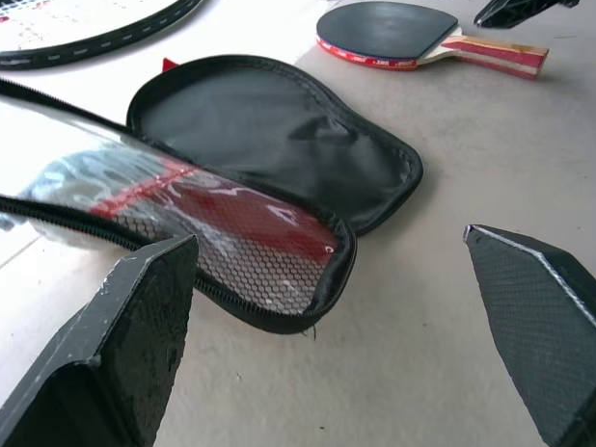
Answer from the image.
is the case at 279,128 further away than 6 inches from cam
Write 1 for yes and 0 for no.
1
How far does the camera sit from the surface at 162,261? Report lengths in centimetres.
7.7 centimetres
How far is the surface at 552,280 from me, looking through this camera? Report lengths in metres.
0.067 metres
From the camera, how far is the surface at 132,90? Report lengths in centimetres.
36.2 centimetres
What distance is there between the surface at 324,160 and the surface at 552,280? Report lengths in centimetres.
21.8 centimetres
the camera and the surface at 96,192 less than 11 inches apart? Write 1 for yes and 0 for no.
1
